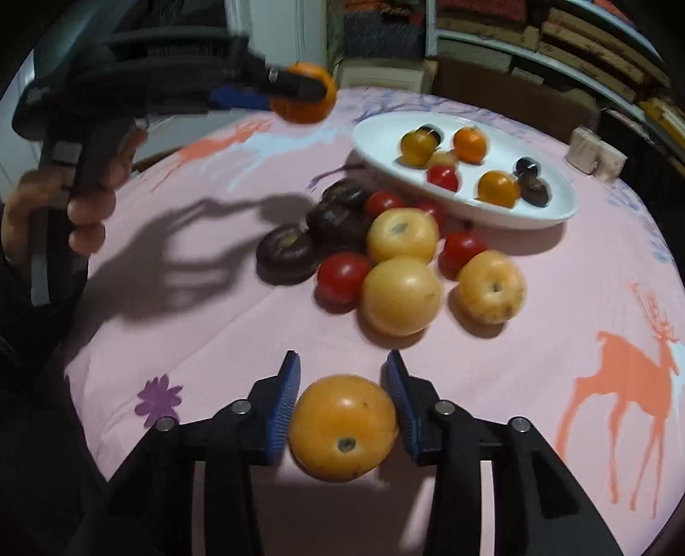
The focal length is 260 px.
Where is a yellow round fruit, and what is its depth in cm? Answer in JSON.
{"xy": [400, 292], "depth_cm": 11.8}
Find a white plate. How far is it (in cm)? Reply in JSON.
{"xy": [376, 137], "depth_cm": 27.0}
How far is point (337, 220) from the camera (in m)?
0.158
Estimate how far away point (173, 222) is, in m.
0.211
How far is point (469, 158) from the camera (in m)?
0.249
